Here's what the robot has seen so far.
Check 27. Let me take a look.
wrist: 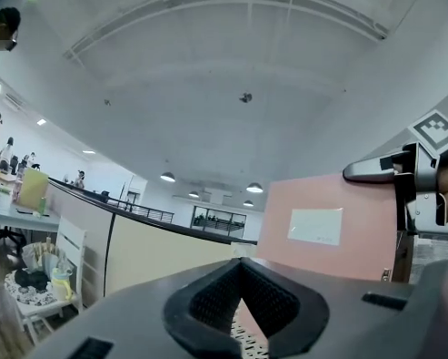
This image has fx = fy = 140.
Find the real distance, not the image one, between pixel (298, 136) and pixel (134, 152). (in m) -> Just about 5.64 metres.
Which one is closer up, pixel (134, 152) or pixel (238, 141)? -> The closer one is pixel (238, 141).
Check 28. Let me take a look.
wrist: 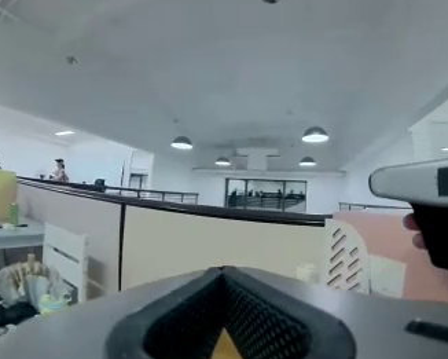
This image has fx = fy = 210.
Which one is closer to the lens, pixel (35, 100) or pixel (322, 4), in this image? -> It's pixel (322, 4).
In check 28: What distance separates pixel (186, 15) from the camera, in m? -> The depth is 2.43 metres.
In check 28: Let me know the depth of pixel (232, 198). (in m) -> That's 7.96 metres.
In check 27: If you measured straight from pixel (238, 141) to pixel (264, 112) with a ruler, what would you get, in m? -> Somewhere around 1.37 metres.
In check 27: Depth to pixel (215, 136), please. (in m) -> The camera is 4.10 metres from pixel (215, 136).
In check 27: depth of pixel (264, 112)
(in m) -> Around 2.84 metres.
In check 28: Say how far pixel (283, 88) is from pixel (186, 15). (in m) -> Estimated: 2.62 metres.
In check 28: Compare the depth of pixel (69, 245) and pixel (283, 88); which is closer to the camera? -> The closer one is pixel (69, 245).
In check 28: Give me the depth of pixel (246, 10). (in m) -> I'd estimate 2.30 metres.
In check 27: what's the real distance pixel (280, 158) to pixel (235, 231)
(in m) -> Estimated: 4.88 metres.
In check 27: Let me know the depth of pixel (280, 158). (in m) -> Roughly 4.40 metres from the viewpoint.
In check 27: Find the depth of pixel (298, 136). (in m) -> Its depth is about 3.21 metres.
